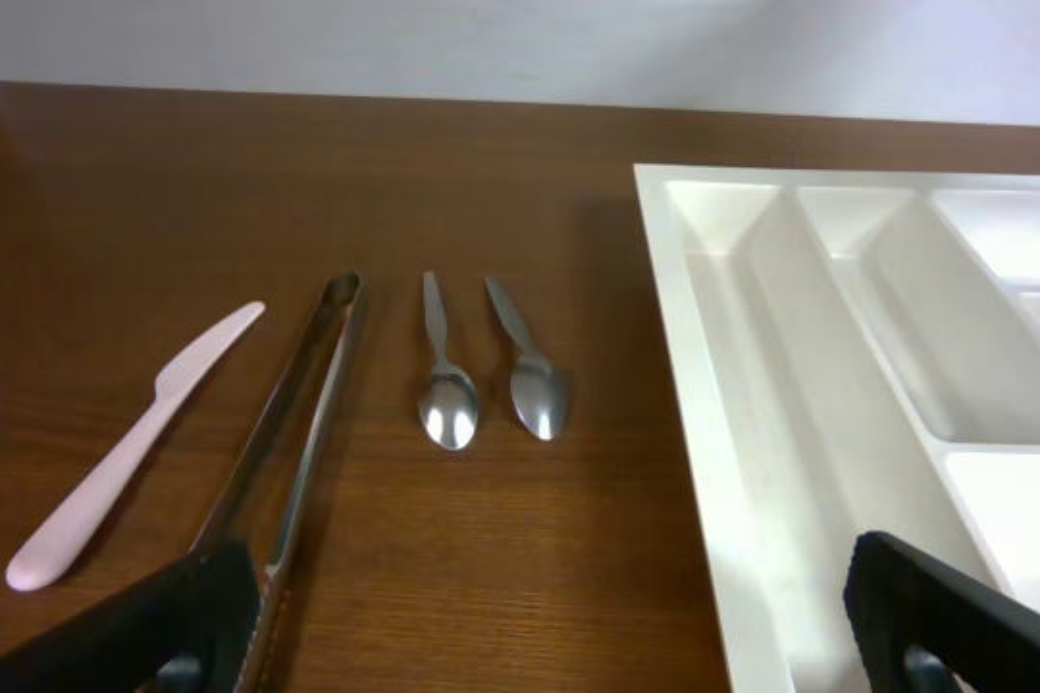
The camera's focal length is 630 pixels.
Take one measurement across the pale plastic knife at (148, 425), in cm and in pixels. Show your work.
True span: about 16.5 cm
Edges: (19, 590), (243, 306)
Apparent span = sqrt((243 - 19)^2 + (590 - 306)^2) = 362 px
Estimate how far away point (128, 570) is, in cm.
23.9
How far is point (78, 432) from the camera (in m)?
0.286
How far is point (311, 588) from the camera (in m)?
0.237
